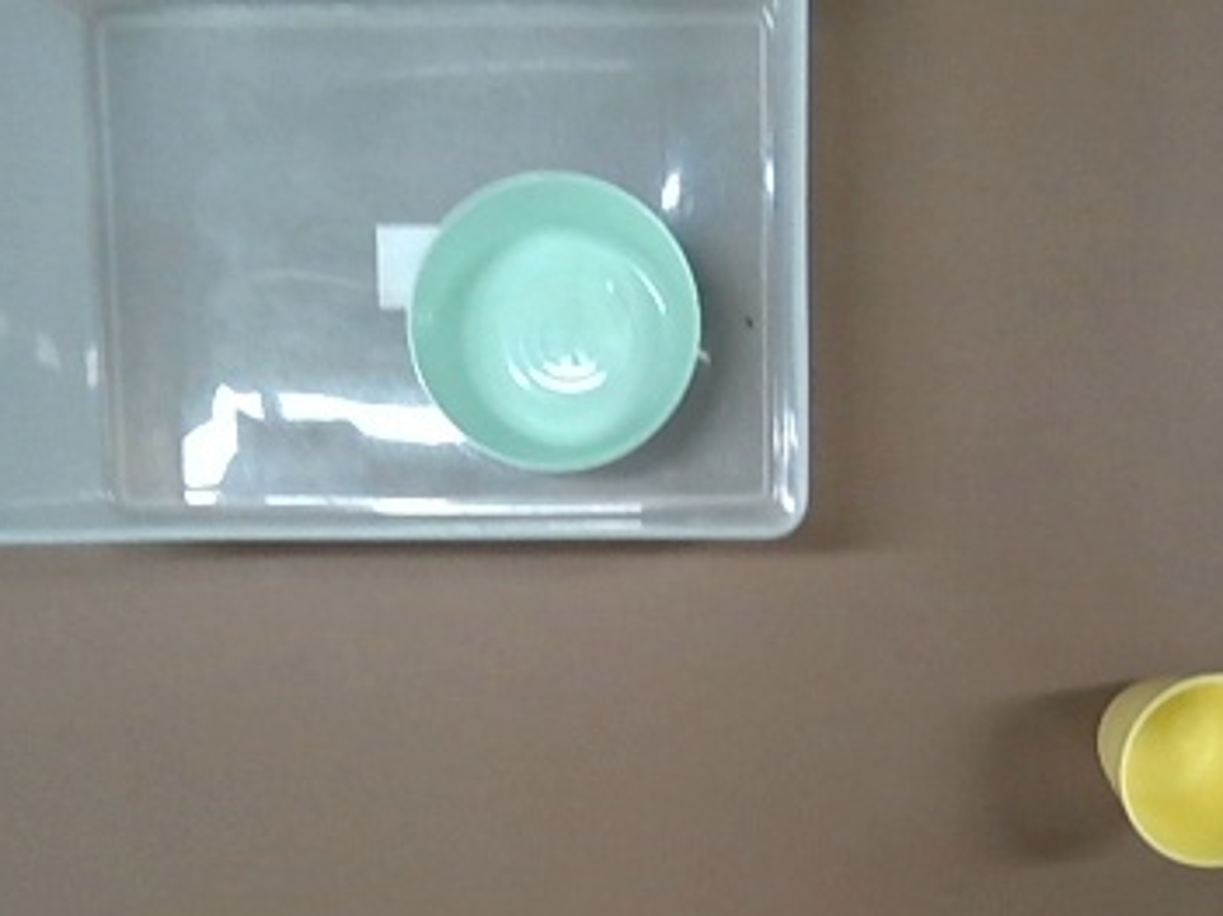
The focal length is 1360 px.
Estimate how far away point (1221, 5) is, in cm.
58.2
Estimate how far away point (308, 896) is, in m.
0.614
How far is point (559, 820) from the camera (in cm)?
61.2
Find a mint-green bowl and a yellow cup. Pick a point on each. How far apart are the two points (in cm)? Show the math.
Mint-green bowl: at (559, 308), depth: about 59.3 cm
Yellow cup: at (1207, 754), depth: about 57.4 cm
Offset across the image: about 34.0 cm
Depth offset = 59.3 - 57.4 = 1.9 cm
Total distance = sqrt(offset across the image^2 + depth offset^2) = sqrt(34.0^2 + 1.9^2) = 34.1 cm
